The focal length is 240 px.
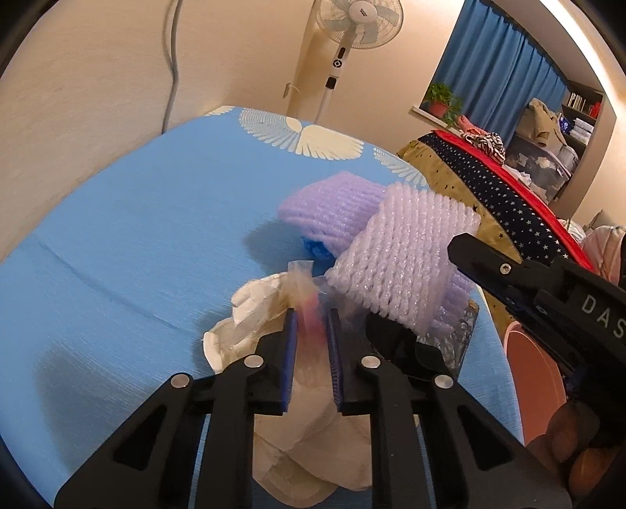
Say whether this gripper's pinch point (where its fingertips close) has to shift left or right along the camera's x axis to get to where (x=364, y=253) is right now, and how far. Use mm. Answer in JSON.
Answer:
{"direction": "right", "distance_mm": 27}

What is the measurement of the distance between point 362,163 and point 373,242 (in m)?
0.33

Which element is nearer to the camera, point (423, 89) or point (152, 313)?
point (152, 313)

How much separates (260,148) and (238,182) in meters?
0.12

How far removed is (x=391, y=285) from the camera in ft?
0.39

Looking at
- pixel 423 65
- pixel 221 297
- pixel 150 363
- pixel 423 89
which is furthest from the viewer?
pixel 423 89

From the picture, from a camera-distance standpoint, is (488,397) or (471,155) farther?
(471,155)

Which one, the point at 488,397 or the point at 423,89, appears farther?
the point at 423,89

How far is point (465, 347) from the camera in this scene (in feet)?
0.52

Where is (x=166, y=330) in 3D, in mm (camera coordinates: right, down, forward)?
(-86, 43, 117)

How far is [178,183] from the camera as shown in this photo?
0.700 feet

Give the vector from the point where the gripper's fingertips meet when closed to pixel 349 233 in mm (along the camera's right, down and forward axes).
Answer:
(23, -49, 20)

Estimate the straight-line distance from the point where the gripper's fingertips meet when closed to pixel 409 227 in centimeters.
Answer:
7.5

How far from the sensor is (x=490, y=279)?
0.301 feet

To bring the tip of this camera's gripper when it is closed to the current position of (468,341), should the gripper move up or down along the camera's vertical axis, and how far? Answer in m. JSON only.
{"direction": "down", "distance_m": 0.037}

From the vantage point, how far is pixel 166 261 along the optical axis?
0.15 metres

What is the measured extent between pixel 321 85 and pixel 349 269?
1481mm

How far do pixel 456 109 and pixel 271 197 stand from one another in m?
1.99

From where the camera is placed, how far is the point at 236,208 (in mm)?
216

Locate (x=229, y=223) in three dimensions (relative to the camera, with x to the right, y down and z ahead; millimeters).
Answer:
(-72, -28, 199)

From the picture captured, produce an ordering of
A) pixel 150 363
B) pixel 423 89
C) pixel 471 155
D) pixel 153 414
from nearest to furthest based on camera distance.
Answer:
pixel 153 414 < pixel 150 363 < pixel 471 155 < pixel 423 89

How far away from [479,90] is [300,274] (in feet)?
8.43

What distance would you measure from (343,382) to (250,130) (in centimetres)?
42.1

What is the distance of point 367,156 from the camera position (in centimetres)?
44.7

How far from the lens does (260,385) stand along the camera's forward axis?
0.07 m

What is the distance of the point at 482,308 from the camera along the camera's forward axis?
0.668ft

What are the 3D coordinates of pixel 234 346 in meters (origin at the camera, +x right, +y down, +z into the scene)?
(-0.041, 0.047, 0.116)
